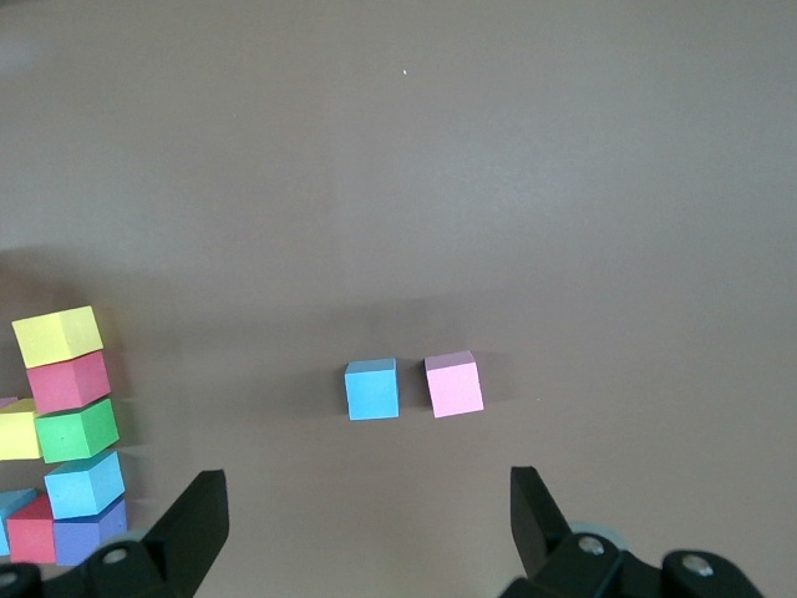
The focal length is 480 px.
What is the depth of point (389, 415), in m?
0.591
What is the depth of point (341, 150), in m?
0.605
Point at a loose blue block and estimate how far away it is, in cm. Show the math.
Position in the image: (372, 389)
Edges: (345, 391), (399, 387)
Span in pixels = sqrt((399 - 345)**2 + (391 - 387)**2) = 54 px
Real span ~ 6.5 cm
Distance = focal length * real span / span in pixels = 480 * 6.5 / 54 = 57.8 cm
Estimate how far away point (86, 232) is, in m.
0.632
